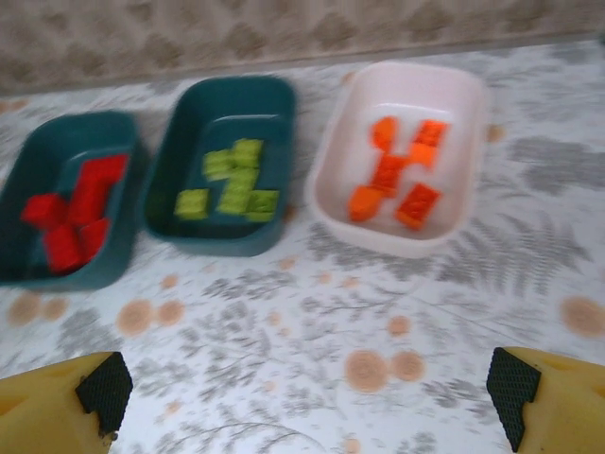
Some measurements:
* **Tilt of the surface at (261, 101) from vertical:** 10 deg
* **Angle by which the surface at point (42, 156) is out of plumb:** 6 deg
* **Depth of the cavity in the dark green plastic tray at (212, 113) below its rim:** 6.2 centimeters
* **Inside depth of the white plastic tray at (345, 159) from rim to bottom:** 6.1 centimeters
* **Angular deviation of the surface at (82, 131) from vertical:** 11 deg
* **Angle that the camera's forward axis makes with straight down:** 30 deg
